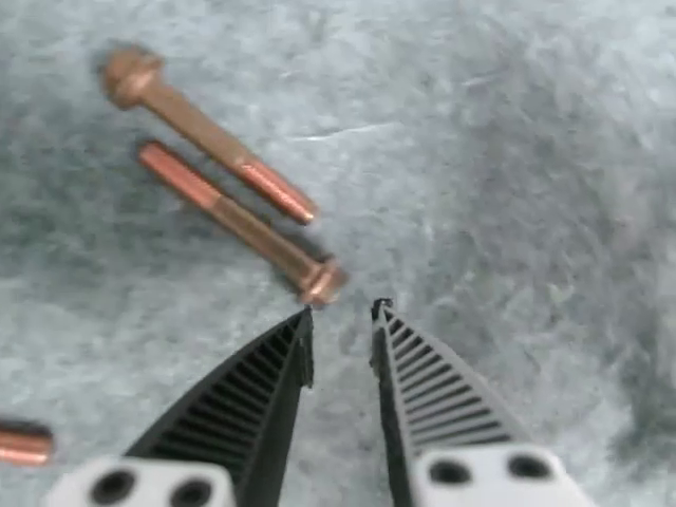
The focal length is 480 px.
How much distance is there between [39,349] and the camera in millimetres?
144

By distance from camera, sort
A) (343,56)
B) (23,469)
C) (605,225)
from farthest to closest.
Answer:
1. (605,225)
2. (343,56)
3. (23,469)

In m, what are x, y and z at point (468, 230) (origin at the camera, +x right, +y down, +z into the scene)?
(0.048, -0.008, 0.177)

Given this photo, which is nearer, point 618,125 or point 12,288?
point 12,288

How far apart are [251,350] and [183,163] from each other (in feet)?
0.229

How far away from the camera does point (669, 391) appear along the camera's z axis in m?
0.193

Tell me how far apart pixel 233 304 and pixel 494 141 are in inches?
4.47

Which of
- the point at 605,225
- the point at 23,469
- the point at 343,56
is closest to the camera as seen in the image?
the point at 23,469

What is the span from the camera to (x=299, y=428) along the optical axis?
161 mm

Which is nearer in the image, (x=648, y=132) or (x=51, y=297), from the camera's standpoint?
(x=51, y=297)

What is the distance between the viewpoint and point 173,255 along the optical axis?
6.05 inches

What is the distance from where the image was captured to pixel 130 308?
15.0 centimetres

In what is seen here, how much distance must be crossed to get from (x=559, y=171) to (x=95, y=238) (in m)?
0.168

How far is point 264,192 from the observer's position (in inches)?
6.15

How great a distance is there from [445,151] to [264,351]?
0.104 metres

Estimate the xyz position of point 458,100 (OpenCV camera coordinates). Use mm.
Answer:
(45, -57, 179)

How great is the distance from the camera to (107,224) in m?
0.150

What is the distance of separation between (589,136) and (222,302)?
15.5cm

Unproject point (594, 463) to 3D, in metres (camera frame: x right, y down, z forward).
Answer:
(0.098, 0.081, 0.184)

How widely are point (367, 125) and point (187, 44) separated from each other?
65 mm

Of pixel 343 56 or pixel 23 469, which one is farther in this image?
pixel 343 56

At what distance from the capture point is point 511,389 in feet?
0.584

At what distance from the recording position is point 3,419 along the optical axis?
0.464 feet
